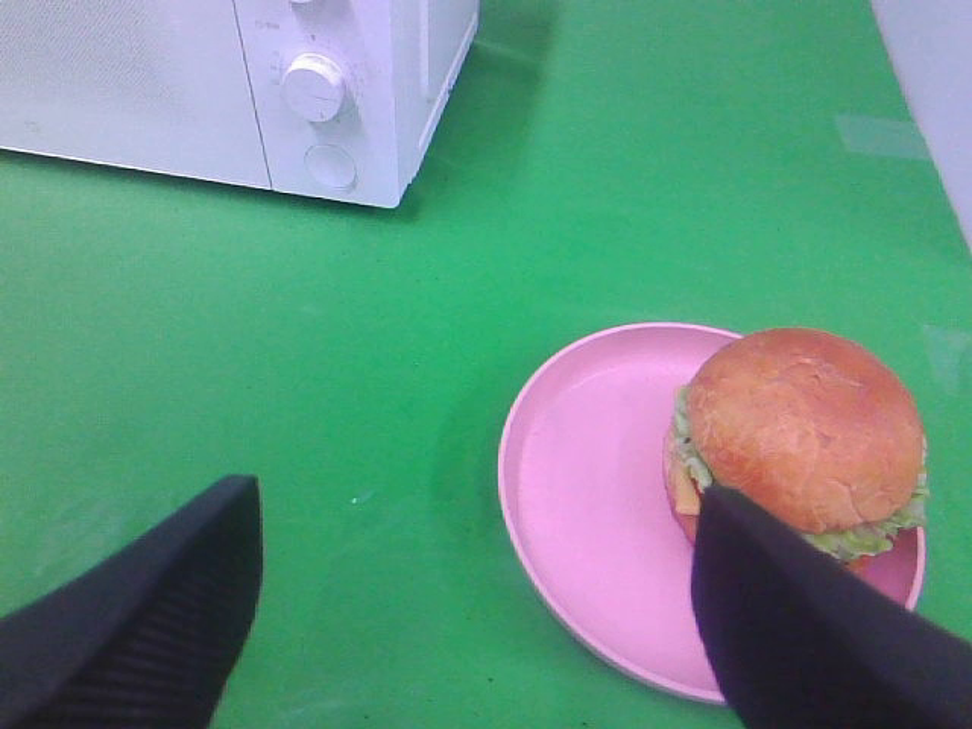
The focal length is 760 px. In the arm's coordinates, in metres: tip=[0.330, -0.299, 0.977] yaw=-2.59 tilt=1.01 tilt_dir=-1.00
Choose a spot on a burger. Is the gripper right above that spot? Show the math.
Burger: pixel (801, 441)
Going straight down, the gripper lands: below the image
Error right in the image ≈ 0.120 m
Error up in the image ≈ 0.096 m
Image right, in the arm's axes = (cos(yaw), sin(yaw)) = (cos(-2.59), sin(-2.59)) = (-0.852, -0.524)
Image up, in the arm's axes = (-sin(yaw), cos(yaw)) = (0.524, -0.852)
Move = error right × image right + error up × image up = 0.120 × (-0.852, -0.524) + 0.096 × (0.524, -0.852) = (-0.052, -0.145) m
Target = tip + move = (0.330, -0.299) + (-0.052, -0.145) = (0.278, -0.444) m
Length of the move = √((-0.052)² + (-0.145)²) = 0.154 m
Lined up (within 0.02 m)? 0.154 ≥ 0.02, so no
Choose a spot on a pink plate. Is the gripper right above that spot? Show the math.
Pink plate: pixel (600, 503)
Going straight down, the gripper lands: below the image
Error right in the image ≈ 0.059 m
Error up in the image ≈ 0.116 m
Image right, in the arm's axes = (cos(yaw), sin(yaw)) = (cos(-2.59), sin(-2.59)) = (-0.852, -0.524)
Image up, in the arm's axes = (-sin(yaw), cos(yaw)) = (0.524, -0.852)
Move = error right × image right + error up × image up = 0.059 × (-0.852, -0.524) + 0.116 × (0.524, -0.852) = (0.011, -0.130) m
Target = tip + move = (0.330, -0.299) + (0.011, -0.130) = (0.341, -0.429) m
Length of the move = √(0.011² + (-0.130)²) = 0.130 m
Lined up (within 0.02 m)? 0.130 ≥ 0.02, so no
